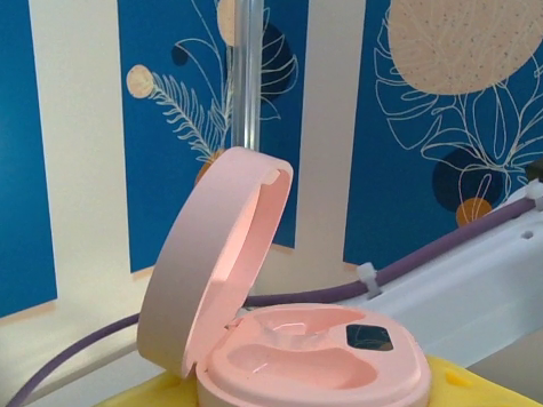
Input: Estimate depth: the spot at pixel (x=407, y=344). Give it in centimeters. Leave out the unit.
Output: 7.7
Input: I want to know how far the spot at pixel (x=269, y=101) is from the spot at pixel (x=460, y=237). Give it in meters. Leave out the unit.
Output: 0.718
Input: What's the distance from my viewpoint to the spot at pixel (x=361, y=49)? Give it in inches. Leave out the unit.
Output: 30.4
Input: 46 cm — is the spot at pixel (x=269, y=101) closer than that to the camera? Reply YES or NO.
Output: NO.
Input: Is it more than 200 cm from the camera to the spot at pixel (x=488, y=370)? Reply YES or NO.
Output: NO.
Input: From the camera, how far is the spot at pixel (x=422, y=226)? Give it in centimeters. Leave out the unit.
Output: 75.2
